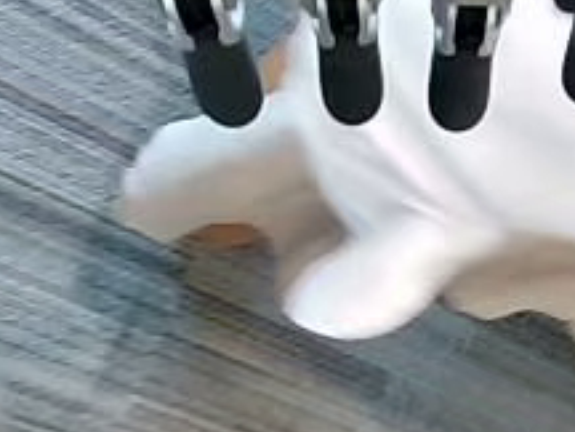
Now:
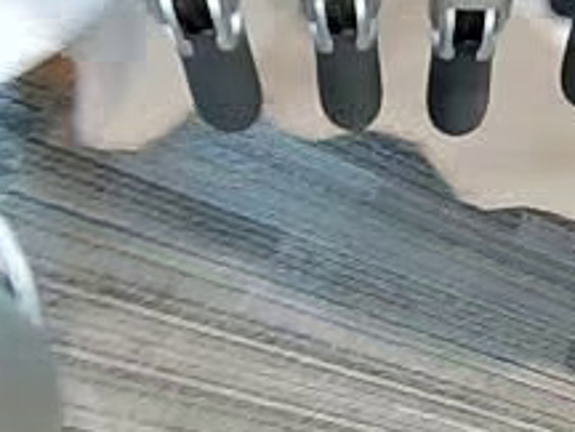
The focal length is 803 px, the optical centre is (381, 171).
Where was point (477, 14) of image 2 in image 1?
on the gripper
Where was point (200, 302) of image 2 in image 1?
out of view
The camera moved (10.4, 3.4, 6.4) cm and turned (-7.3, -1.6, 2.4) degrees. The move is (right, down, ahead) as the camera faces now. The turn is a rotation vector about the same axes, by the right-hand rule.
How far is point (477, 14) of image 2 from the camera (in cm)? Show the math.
In image 1: it moves with the camera, so can't triangulate
Estimated depth ~ 14.9 cm
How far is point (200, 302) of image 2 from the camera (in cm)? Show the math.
In image 1: out of view, so can't triangulate
Estimated depth ~ 57.2 cm
